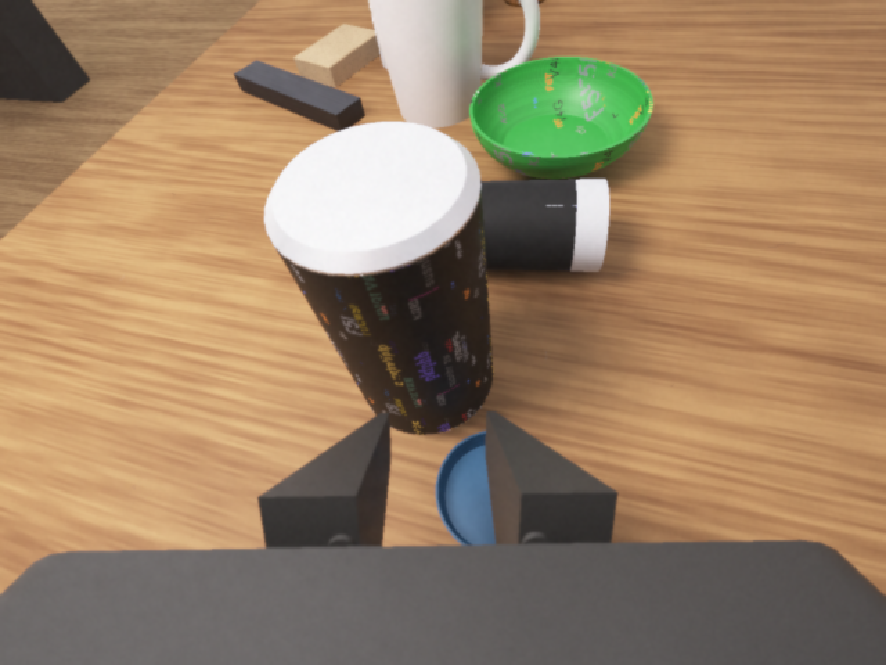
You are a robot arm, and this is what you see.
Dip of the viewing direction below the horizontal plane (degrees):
55
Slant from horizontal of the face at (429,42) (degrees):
86
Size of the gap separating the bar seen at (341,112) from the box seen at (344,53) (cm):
1.6
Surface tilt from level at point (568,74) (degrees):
70
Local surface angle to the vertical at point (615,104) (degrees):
39
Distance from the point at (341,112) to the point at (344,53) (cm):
8.8
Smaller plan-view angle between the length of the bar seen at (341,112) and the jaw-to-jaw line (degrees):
40
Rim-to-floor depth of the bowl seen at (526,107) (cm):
3.0
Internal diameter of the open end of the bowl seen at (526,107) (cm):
10.9
